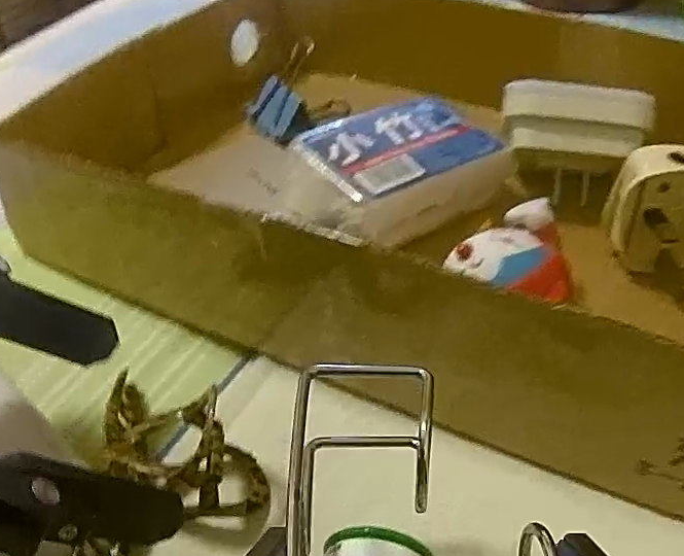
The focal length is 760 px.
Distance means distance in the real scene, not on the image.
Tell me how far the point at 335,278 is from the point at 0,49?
7.314 feet

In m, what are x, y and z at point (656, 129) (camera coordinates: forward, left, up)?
(0.361, -0.156, 0.078)

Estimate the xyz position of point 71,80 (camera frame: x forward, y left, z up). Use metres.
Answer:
(0.343, 0.129, 0.095)

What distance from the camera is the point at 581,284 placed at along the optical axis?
295 mm

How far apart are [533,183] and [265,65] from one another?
0.637ft

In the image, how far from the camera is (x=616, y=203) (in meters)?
0.29

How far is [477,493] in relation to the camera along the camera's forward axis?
0.23 metres

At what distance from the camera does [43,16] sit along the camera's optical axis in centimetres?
224.8

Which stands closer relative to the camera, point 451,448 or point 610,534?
point 610,534

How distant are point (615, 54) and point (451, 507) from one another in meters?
0.24

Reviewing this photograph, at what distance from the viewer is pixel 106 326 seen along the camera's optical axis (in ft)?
0.80

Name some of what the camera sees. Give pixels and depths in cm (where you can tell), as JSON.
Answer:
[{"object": "small toy", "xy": [513, 261], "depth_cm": 23.6}, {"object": "plug", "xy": [673, 209], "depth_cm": 27.6}, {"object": "blue binder clip", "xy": [275, 106], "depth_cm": 40.5}, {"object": "open cardboard box", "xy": [534, 394], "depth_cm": 21.0}, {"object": "bent wire hook", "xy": [298, 511]}, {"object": "white adapter", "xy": [575, 127], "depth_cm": 30.7}]

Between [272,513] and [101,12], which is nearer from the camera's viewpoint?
[272,513]

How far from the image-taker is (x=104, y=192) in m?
0.27

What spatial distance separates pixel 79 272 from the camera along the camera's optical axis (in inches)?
12.67

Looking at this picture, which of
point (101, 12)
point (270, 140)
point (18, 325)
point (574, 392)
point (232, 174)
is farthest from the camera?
point (101, 12)

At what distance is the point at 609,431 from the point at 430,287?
6.4 centimetres

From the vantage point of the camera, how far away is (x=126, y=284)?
30.3 centimetres
